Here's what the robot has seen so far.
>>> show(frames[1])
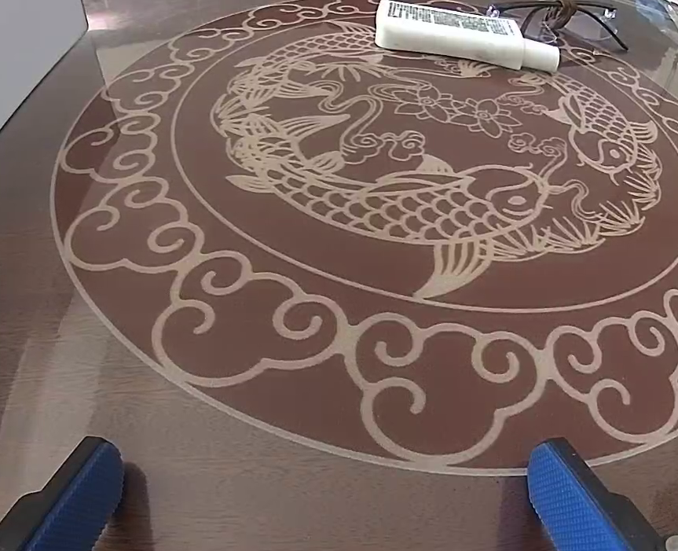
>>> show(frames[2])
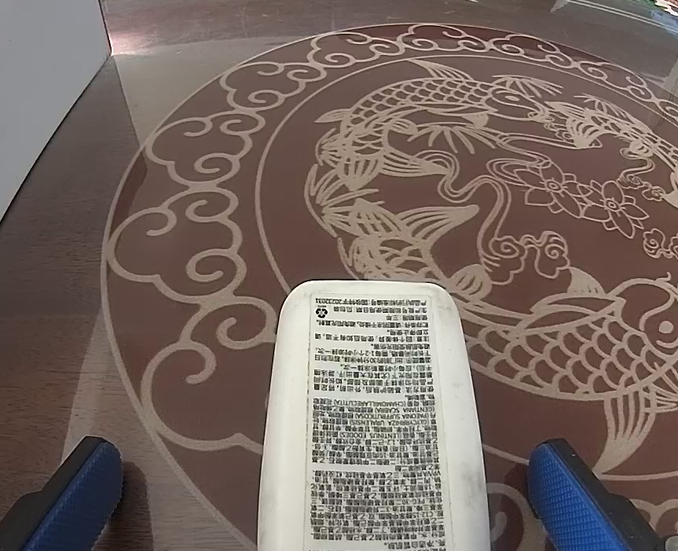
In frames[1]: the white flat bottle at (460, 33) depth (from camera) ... 24 cm.
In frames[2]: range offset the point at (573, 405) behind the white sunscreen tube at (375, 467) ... 3 cm.
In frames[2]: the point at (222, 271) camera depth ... 15 cm.
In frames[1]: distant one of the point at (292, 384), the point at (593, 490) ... The point at (292, 384).
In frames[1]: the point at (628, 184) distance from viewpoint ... 19 cm.
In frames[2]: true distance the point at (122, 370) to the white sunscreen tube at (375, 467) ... 8 cm.
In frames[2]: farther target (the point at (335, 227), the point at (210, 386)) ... The point at (335, 227).
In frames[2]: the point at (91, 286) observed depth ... 14 cm.
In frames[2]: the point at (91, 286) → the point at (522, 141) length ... 18 cm.
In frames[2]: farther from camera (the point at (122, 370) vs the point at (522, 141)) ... The point at (522, 141).
